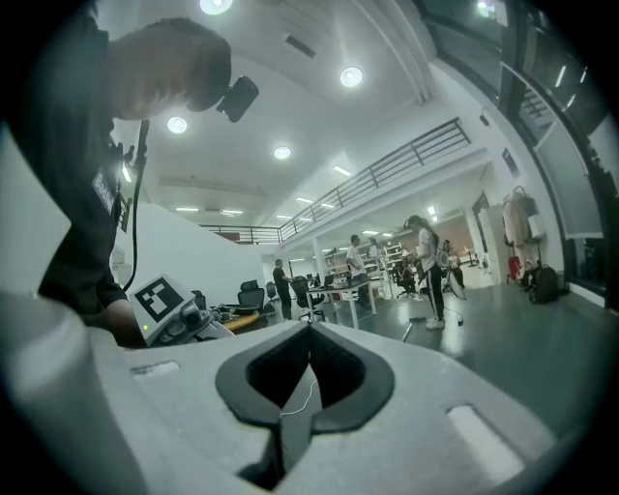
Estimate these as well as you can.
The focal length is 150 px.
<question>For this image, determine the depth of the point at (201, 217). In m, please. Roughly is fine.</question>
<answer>6.60</answer>
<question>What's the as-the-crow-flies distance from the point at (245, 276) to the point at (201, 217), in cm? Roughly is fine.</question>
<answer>533</answer>
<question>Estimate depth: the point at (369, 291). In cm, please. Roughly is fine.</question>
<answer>272</answer>
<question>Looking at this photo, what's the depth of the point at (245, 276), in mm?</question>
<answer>3949</answer>
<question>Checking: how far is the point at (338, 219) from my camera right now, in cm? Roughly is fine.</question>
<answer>425</answer>
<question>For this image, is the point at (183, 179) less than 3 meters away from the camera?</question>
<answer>nope</answer>
